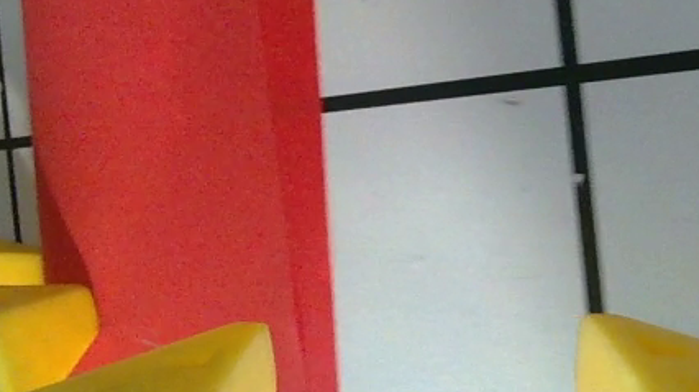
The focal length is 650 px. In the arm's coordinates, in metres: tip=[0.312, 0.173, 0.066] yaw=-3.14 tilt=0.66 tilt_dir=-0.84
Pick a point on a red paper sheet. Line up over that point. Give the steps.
Red paper sheet: at (174, 91)
Where the gripper would land: (536, 272)
Offset right in the picture ≈ -0.107 m
Offset up in the picture ≈ 0.044 m
Picture right, in the arm's axes = (cos(yaw), sin(yaw)) = (cos(-3.14), sin(-3.14)) = (-1.000, -0.002)
Picture up, in the arm's axes = (-sin(yaw), cos(yaw)) = (0.002, -1.000)
Move = offset right · picture right + offset up · picture up = -0.107 · (-1.000, -0.002) + 0.044 · (0.002, -1.000) = (0.107, -0.044) m
Goal = tip + move = (0.312, 0.173) + (0.107, -0.044) = (0.419, 0.129) m
Length of the move = √(0.107² + (-0.044)²) = 0.116 m
Lined up to begin with (within 0.02 m)? 0.116 ≥ 0.02, so no
